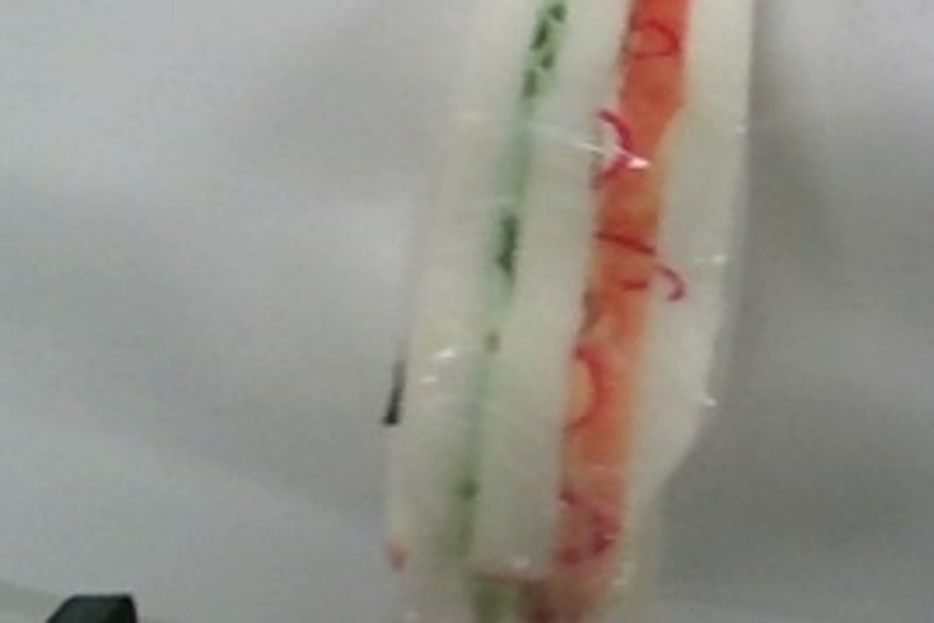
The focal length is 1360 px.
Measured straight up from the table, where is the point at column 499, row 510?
97 mm
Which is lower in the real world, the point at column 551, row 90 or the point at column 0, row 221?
The point at column 0, row 221
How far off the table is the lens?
277 mm
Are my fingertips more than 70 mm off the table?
Yes
